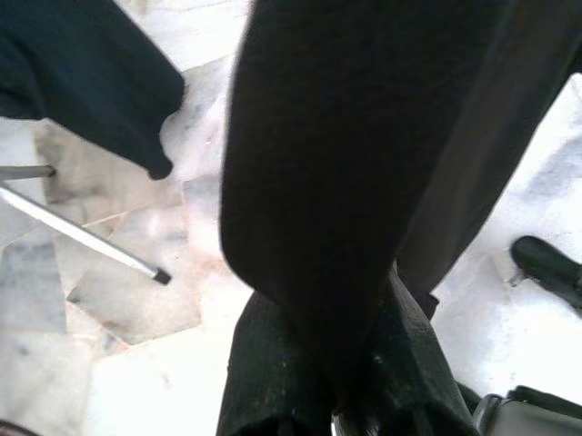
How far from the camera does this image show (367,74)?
0.187 feet

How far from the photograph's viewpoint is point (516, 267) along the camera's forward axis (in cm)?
73.2

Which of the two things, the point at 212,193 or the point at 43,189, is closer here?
the point at 212,193

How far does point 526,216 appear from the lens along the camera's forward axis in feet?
2.368

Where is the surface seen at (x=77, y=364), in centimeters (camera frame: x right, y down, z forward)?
(-49.7, 34.0, 84.5)

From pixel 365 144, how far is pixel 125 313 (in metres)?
0.900

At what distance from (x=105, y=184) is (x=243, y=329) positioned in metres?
0.991

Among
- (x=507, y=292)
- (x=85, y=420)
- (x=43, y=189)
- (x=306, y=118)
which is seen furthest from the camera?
(x=43, y=189)

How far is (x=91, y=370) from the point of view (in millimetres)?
834

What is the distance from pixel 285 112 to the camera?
0.199 feet

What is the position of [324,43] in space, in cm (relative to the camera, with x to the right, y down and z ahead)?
(0.5, -2.7, 5.5)

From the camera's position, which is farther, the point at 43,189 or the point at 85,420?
the point at 43,189

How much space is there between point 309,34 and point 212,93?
93.7cm

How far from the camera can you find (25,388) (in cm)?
86.6

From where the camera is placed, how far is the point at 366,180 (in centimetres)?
6.5

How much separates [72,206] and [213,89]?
1.568 ft

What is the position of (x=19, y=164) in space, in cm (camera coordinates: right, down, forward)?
(-78.0, -15.5, 104.2)

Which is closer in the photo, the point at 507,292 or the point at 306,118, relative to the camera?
the point at 306,118

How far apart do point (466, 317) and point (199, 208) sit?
0.617m

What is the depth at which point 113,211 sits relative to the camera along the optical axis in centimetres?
91.2

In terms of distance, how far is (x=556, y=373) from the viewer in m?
0.666

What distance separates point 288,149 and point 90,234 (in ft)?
2.745

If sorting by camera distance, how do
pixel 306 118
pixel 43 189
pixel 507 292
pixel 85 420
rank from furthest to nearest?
pixel 43 189
pixel 85 420
pixel 507 292
pixel 306 118
